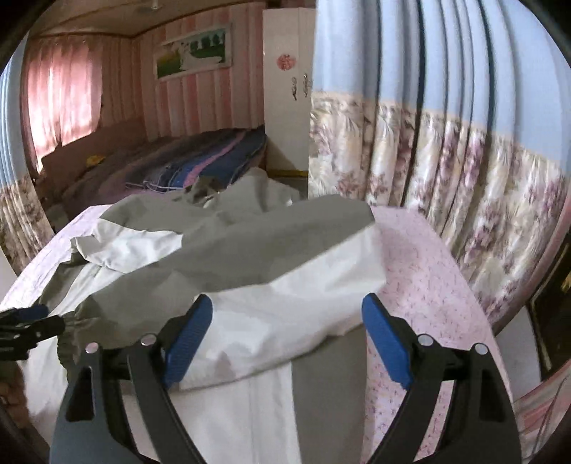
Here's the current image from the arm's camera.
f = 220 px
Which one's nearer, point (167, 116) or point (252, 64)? point (252, 64)
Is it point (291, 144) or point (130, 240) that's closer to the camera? point (130, 240)
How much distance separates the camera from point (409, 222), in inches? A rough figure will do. 16
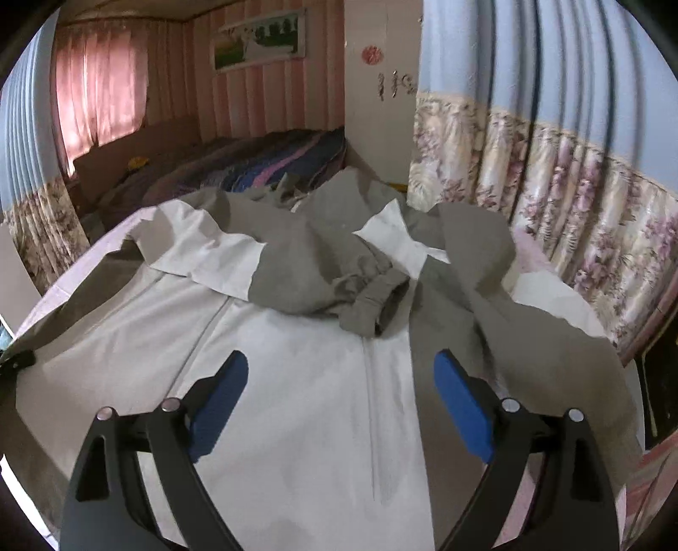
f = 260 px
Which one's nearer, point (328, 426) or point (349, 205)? point (328, 426)
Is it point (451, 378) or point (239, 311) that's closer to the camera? point (451, 378)
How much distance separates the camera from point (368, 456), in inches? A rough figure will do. 6
